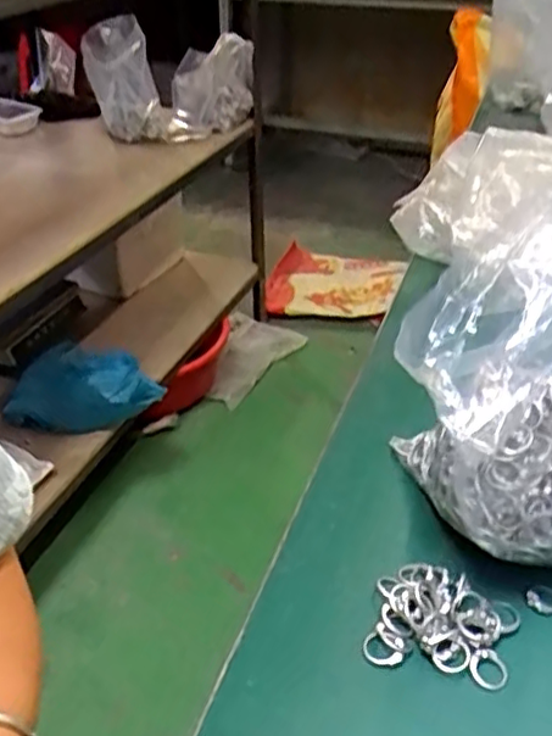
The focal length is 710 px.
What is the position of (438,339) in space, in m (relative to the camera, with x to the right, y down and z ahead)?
(0.090, -0.016, 0.400)

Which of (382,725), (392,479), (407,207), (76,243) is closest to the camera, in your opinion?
(382,725)

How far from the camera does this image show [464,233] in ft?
2.38

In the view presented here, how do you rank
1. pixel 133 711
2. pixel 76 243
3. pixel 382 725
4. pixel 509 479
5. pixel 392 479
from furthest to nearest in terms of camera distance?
1. pixel 76 243
2. pixel 133 711
3. pixel 392 479
4. pixel 509 479
5. pixel 382 725

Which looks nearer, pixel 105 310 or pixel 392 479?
pixel 392 479

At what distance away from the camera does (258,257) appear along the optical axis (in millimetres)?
2132

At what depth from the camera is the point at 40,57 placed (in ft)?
6.30

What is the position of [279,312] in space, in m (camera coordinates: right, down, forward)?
(0.011, -0.166, 2.150)

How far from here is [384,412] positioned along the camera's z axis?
595 mm

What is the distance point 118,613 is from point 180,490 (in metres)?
0.30

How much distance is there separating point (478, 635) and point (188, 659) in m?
0.90

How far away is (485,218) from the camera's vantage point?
28.54 inches

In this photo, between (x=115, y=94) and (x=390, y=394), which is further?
(x=115, y=94)

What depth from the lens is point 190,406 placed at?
1.75 metres

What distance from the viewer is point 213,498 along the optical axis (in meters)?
1.47

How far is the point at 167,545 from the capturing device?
1399 mm

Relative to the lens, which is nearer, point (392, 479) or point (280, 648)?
point (280, 648)

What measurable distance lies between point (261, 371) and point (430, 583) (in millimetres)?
1424

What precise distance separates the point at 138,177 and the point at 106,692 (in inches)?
40.52

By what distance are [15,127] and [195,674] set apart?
1.32 m

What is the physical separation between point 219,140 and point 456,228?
3.438 ft

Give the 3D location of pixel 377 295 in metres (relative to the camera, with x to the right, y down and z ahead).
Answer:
(0.291, -0.208, 2.071)

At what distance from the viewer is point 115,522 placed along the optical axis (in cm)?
150.3
